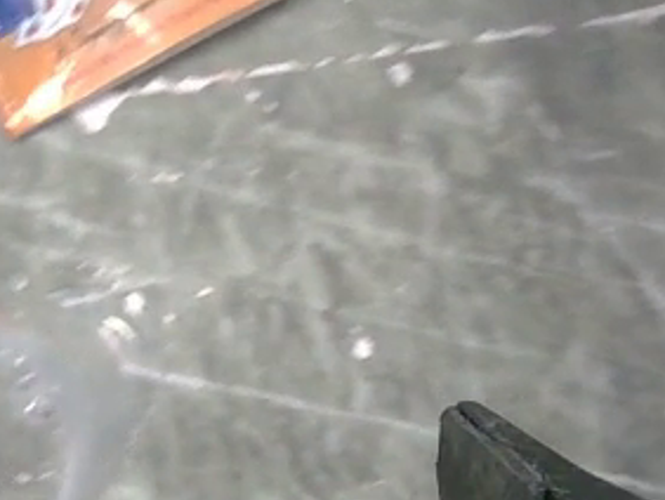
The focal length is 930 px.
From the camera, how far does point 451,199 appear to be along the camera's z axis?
15.11 inches

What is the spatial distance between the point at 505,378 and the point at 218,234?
0.13 m

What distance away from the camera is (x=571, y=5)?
390 mm

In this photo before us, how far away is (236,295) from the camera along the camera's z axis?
14.76 inches

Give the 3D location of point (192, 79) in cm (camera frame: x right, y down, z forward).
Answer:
(-5.7, -6.9, 37.5)

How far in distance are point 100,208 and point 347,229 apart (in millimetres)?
101

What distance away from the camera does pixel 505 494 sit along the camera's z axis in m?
0.12

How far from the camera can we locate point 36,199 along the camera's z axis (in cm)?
36.8

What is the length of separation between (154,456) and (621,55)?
25.0cm

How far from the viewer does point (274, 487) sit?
37.5cm

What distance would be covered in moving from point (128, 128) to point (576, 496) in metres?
0.30

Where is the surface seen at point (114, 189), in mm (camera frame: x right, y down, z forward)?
(-88, -24, 371)

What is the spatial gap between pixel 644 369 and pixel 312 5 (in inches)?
7.90

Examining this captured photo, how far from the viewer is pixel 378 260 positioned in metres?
0.38

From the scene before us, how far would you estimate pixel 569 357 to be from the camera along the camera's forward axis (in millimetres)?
387

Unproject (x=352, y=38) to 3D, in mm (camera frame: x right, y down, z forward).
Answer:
(7, -85, 381)

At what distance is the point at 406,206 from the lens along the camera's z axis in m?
0.38

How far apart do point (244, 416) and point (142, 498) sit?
5.4 cm
